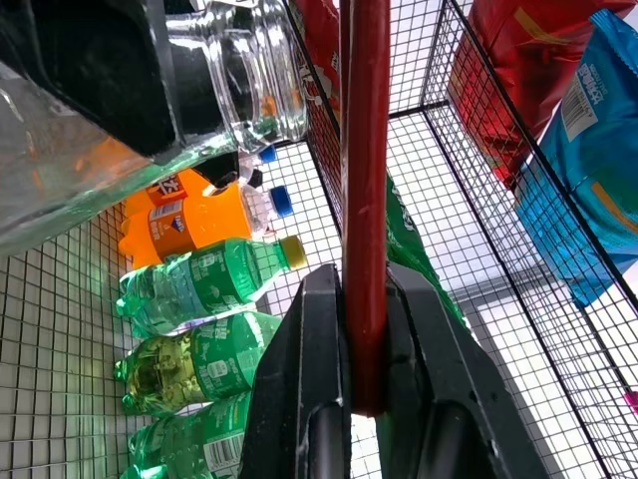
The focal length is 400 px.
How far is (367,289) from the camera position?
0.221ft

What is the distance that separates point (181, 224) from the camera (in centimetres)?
34.8

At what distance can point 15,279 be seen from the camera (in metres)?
0.222

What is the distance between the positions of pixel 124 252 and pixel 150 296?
59 mm

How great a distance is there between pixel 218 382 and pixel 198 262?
0.096 metres

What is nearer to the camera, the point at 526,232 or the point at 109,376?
the point at 109,376

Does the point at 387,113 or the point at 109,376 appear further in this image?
the point at 109,376

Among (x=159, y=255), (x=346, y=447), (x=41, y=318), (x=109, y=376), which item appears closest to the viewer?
(x=346, y=447)

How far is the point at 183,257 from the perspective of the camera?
331 mm

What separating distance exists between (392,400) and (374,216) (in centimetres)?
3.0

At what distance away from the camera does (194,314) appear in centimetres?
32.1

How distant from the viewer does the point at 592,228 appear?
0.298m

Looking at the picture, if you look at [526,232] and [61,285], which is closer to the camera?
[61,285]

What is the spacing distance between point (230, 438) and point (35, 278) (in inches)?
6.17

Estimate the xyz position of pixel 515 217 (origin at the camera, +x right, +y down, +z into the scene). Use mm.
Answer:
(216, -22, 421)

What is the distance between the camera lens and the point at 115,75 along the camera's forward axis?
0.062m

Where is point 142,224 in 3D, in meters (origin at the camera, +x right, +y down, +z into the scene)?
(-0.156, -0.013, 0.355)

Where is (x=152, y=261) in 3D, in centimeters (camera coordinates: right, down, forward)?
(-14.4, 2.1, 34.7)

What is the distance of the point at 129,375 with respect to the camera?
11.34 inches

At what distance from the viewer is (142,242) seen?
347mm

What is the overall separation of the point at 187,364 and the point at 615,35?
0.356 metres

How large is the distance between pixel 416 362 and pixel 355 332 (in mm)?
11

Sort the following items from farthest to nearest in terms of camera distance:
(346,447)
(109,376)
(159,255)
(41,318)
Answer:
(159,255), (109,376), (41,318), (346,447)
